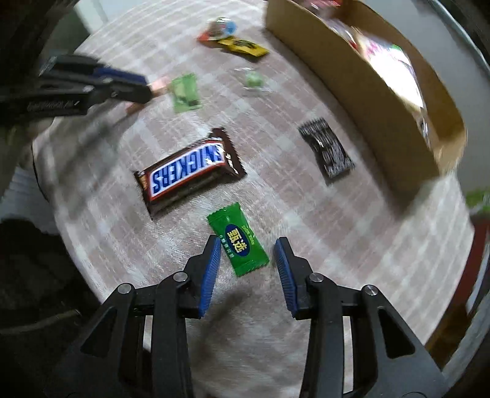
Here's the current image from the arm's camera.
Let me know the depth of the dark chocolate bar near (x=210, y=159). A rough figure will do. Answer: 5 inches
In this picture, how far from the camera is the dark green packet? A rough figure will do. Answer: 5 inches
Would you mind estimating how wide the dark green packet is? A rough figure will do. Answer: 1 inch
